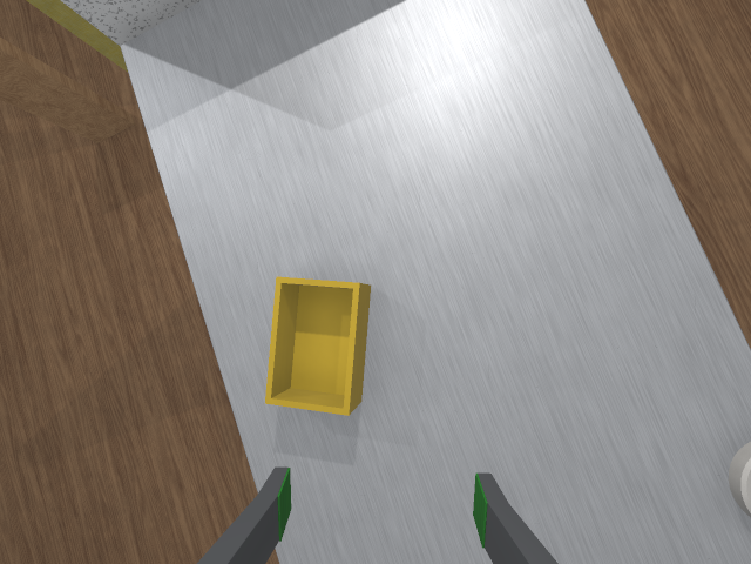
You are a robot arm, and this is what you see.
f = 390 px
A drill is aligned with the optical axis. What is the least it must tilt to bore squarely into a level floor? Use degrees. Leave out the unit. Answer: 12
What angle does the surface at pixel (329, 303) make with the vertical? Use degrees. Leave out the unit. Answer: 90
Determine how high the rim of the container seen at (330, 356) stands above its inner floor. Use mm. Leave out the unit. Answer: 52
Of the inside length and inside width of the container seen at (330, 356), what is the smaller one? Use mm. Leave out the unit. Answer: 82
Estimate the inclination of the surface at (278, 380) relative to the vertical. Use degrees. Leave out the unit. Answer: 1
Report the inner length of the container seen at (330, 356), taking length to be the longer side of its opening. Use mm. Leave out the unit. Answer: 125
